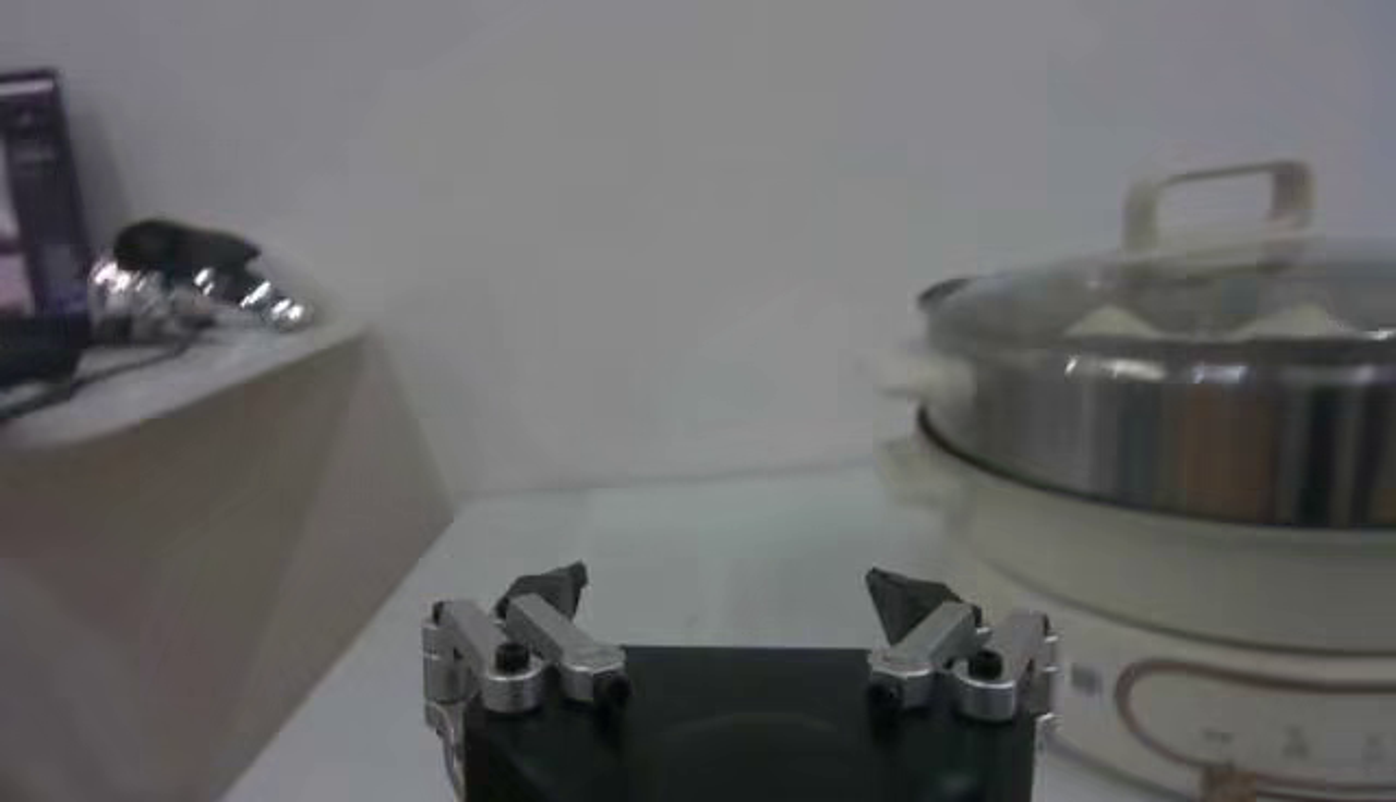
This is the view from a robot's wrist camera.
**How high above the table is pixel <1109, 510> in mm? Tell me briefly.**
Its height is 141 mm.

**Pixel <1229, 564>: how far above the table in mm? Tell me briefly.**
Its height is 126 mm.

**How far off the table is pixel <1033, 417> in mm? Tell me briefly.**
Its height is 175 mm.

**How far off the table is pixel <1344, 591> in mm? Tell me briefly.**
Its height is 120 mm.

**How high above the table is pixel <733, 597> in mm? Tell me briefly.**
Its height is 0 mm.

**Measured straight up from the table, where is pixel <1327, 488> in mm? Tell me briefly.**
It's 161 mm up.

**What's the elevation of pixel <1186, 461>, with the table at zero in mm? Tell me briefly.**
Its height is 167 mm.

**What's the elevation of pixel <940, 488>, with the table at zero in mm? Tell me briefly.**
It's 127 mm up.

